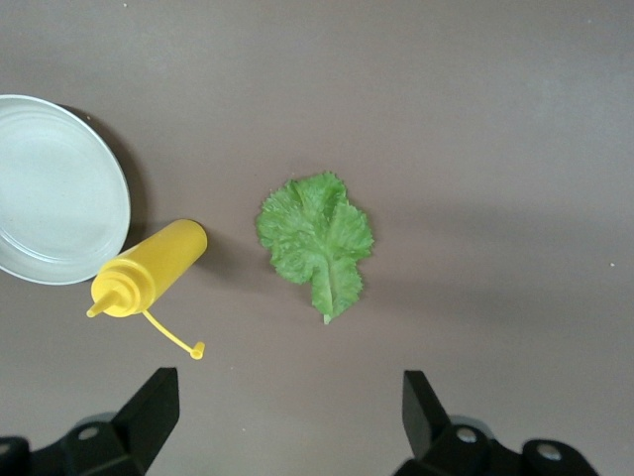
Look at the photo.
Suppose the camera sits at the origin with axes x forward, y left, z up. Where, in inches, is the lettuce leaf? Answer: (15.9, 0.2, 0.2)
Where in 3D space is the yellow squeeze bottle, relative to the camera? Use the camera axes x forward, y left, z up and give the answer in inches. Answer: (11.3, 5.4, -1.1)
